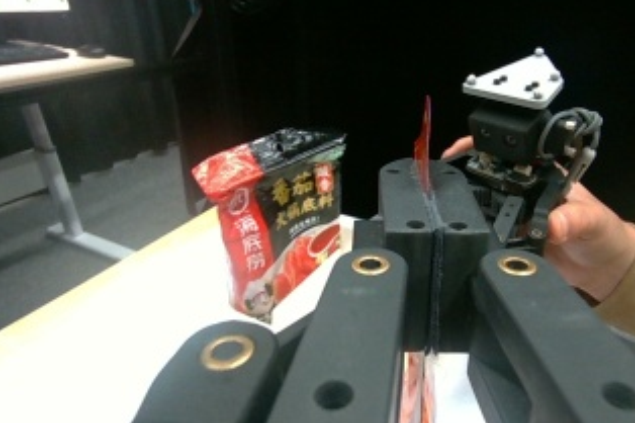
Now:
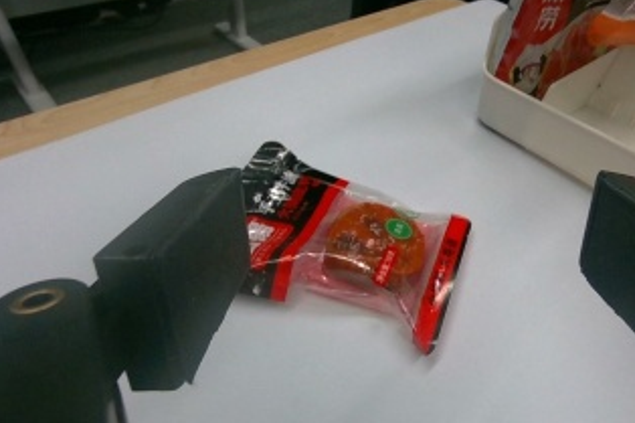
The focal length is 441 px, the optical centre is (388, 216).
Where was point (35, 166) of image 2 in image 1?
out of view
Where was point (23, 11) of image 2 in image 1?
out of view
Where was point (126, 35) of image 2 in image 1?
out of view
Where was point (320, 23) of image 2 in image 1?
[164, 200]
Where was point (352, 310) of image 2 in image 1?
out of view
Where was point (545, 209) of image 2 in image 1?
hidden
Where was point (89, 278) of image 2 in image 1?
out of view
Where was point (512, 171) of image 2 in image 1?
hidden
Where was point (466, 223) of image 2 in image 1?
out of view
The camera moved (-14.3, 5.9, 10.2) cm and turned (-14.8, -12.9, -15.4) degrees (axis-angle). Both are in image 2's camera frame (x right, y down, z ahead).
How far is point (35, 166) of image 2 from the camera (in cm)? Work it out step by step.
In image 1: out of view, so can't triangulate
Depth: about 29.7 cm
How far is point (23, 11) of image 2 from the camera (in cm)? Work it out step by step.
In image 1: out of view, so can't triangulate
Depth: about 130.3 cm
